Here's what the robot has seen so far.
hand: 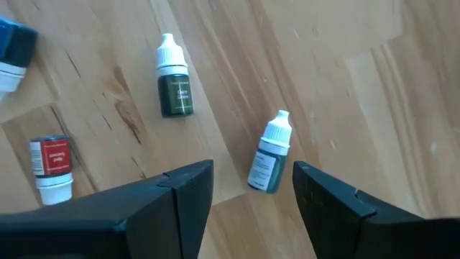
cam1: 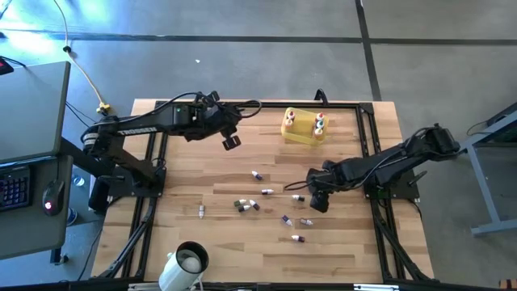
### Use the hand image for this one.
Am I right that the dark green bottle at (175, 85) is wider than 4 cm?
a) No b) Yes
a) No

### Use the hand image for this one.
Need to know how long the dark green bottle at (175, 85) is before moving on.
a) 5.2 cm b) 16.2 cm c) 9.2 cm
a) 5.2 cm

